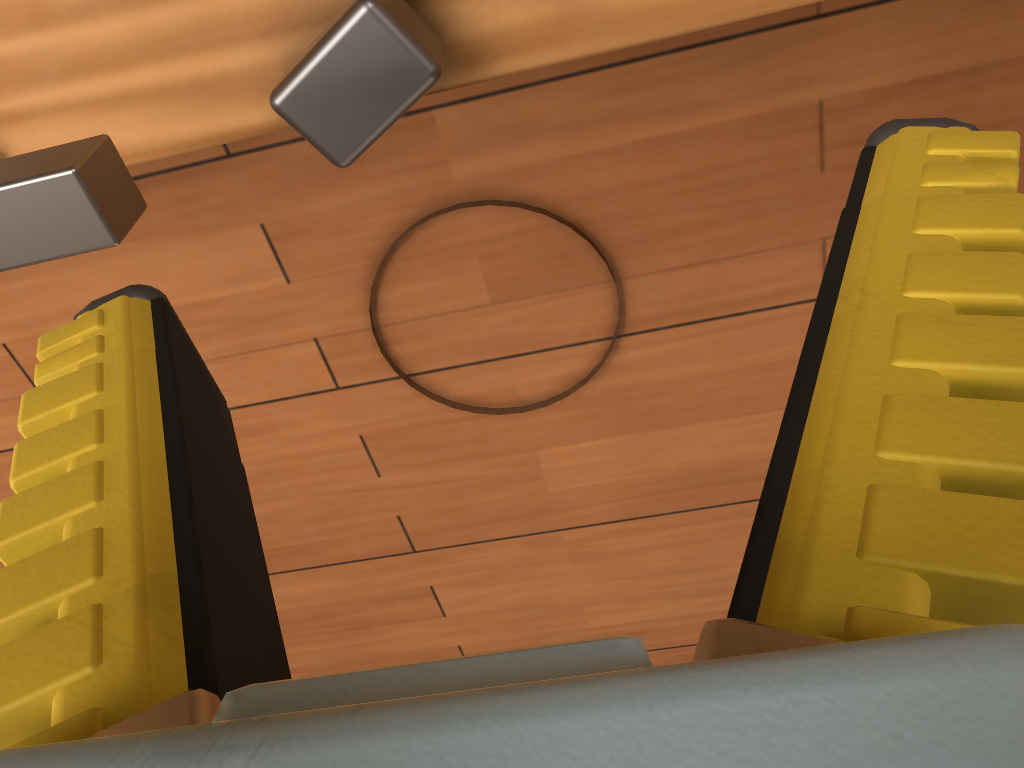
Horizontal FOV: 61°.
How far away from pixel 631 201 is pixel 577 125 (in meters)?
0.16

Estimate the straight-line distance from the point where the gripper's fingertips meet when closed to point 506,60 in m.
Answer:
0.42

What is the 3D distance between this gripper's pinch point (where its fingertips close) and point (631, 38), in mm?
425

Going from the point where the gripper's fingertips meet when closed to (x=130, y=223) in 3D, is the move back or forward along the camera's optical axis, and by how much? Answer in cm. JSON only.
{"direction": "forward", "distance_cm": 16.6}

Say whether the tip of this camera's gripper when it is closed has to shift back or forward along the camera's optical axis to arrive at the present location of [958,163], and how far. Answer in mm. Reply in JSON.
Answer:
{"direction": "back", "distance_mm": 33}

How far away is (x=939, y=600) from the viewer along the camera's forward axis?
6.5cm

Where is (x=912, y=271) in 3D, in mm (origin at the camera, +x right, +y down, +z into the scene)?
(42, -12, 91)

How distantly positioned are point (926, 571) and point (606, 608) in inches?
81.06

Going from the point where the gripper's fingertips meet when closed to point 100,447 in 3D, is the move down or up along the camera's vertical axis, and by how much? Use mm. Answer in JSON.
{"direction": "down", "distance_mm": 24}

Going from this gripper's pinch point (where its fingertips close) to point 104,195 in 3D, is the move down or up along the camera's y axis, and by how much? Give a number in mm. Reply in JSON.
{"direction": "up", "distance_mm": 48}

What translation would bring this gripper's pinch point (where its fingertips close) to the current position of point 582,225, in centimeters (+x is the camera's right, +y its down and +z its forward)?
(11.6, -24.5, 128.3)

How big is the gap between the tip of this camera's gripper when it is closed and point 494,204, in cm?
127.4

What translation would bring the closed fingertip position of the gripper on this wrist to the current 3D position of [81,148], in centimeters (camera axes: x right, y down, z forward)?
(-14.6, -6.4, 15.4)

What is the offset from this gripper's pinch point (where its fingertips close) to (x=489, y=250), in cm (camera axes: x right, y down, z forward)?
(-3.8, -20.9, 131.5)

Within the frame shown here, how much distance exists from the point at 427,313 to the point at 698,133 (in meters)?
0.55

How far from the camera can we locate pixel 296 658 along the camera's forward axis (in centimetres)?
219.2

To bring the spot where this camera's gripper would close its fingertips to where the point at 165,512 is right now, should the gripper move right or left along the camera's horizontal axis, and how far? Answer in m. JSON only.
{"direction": "left", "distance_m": 0.037}

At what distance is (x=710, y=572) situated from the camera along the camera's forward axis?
6.431ft

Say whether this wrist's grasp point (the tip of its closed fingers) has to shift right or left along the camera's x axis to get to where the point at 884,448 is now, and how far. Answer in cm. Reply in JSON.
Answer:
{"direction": "right", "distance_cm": 3.2}

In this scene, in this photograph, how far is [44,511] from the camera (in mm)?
95
